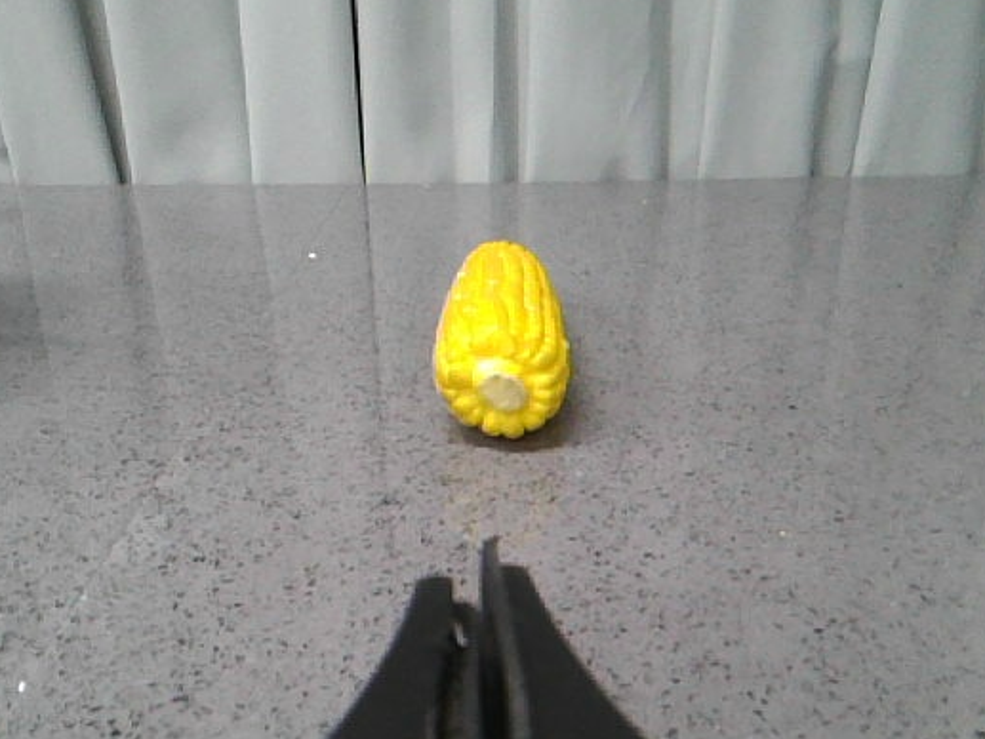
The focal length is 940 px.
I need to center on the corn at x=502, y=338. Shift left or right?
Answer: Right
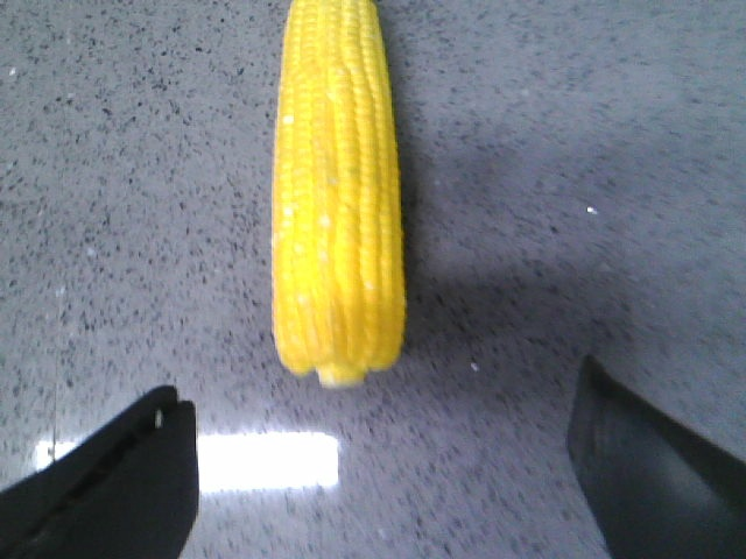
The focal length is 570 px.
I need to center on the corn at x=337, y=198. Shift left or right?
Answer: Left
